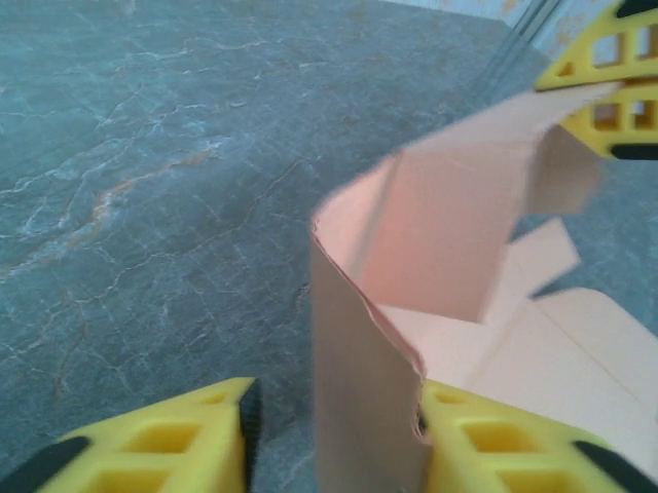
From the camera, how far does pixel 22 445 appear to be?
13.3 centimetres

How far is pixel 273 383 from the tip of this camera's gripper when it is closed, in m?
0.09

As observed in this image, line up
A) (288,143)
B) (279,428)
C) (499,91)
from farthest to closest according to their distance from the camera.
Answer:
(499,91) → (288,143) → (279,428)

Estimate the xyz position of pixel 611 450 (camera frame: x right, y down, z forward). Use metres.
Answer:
(0.043, 0.031, 0.060)

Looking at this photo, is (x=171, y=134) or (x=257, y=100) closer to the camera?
(x=171, y=134)

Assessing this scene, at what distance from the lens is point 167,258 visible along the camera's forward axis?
0.19 meters

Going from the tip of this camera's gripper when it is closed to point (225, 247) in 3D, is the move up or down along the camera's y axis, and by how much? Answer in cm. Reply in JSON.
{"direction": "up", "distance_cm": 3.5}

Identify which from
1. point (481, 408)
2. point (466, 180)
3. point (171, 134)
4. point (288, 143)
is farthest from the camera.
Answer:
point (288, 143)

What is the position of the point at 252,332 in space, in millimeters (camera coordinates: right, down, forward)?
(-33, 39, 185)

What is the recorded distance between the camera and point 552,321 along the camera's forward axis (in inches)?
10.11

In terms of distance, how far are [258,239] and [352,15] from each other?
0.35 metres

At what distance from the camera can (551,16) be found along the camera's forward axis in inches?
25.65

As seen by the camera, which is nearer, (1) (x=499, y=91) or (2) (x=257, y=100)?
(2) (x=257, y=100)

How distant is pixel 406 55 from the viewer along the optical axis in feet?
1.42

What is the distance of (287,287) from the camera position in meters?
0.21

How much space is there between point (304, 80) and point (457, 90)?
183 millimetres

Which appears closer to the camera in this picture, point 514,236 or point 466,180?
point 466,180

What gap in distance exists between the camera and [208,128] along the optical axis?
0.838 ft

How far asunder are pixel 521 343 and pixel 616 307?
0.11 metres

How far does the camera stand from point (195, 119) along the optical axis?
10.11 inches

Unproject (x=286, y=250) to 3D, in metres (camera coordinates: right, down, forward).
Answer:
(-0.020, 0.001, 0.219)

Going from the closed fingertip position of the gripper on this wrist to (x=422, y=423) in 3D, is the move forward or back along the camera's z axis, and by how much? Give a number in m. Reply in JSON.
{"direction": "back", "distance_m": 0.020}

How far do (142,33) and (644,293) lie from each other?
0.43m

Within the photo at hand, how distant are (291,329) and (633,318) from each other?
0.26 m

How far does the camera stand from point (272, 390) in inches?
6.77

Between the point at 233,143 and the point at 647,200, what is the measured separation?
436 mm

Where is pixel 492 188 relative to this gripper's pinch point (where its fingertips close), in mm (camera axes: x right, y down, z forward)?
(44, -50, 14)
